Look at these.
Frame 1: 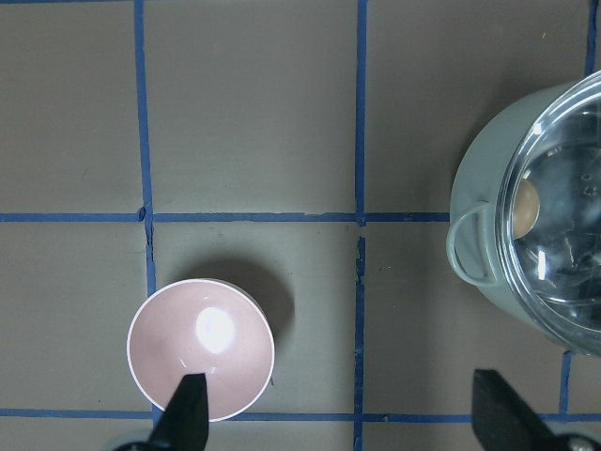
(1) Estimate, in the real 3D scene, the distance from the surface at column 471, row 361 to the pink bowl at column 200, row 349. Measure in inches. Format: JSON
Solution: {"estimate_in": 12.3}
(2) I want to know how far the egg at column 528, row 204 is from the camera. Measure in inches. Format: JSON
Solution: {"estimate_in": 16.1}
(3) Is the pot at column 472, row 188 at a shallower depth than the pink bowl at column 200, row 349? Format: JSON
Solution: {"estimate": true}
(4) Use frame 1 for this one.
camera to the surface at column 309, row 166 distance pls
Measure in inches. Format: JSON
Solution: {"estimate_in": 19.0}
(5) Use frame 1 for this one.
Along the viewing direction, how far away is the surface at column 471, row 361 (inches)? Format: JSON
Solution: {"estimate_in": 19.8}
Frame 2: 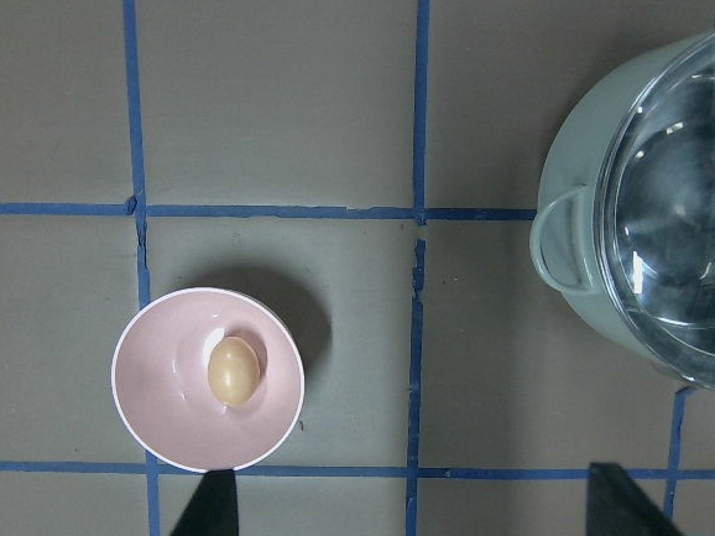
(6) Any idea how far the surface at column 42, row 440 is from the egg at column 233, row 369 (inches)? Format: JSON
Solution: {"estimate_in": 8.2}
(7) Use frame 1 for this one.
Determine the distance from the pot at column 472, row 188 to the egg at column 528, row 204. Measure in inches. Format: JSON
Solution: {"estimate_in": 2.3}
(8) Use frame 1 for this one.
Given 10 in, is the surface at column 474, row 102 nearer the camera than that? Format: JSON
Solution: {"estimate": false}
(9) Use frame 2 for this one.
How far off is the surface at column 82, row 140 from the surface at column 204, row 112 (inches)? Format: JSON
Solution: {"estimate_in": 4.2}
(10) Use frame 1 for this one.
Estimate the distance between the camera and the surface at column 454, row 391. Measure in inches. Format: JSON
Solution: {"estimate_in": 20.0}
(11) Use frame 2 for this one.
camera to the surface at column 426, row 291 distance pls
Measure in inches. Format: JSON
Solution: {"estimate_in": 19.7}
